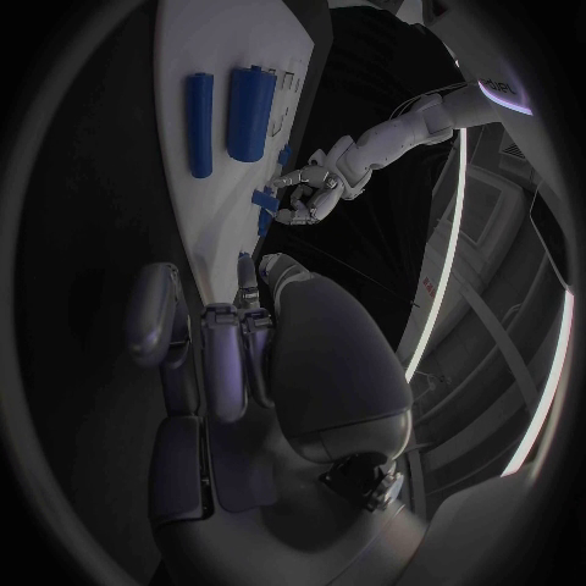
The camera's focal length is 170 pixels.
1. what is distance of point (192,211) to the camera
~8.9 cm
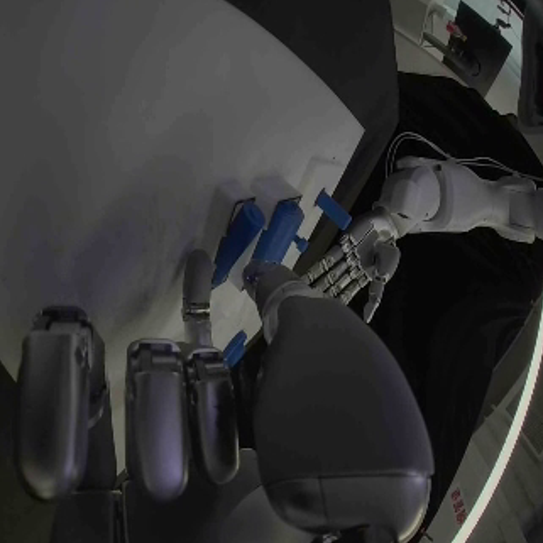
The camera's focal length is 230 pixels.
2. what is distance of point (115,257) to the camera
~9.2 cm
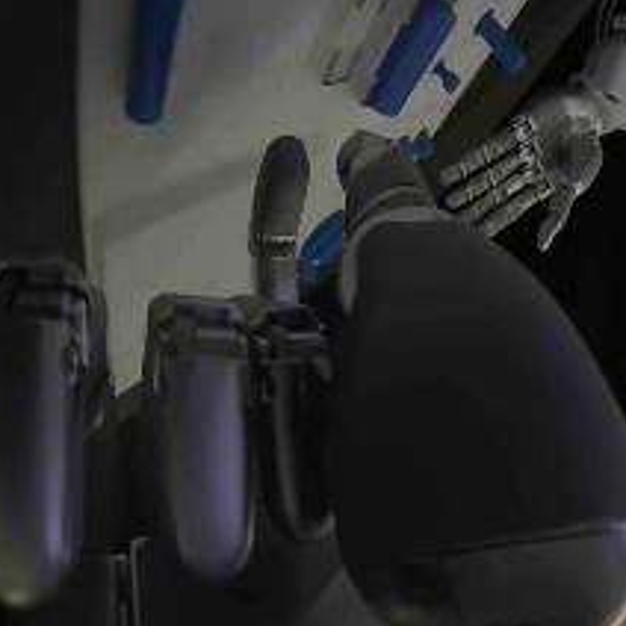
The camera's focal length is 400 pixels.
3. what is distance of point (95,205) to the camera
~15.8 cm
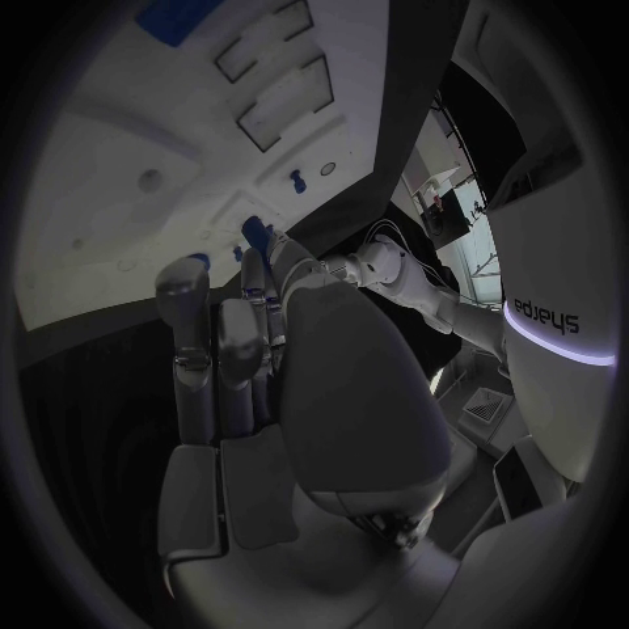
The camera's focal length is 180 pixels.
4. what is distance of point (323,182) to the camera
~23.3 cm
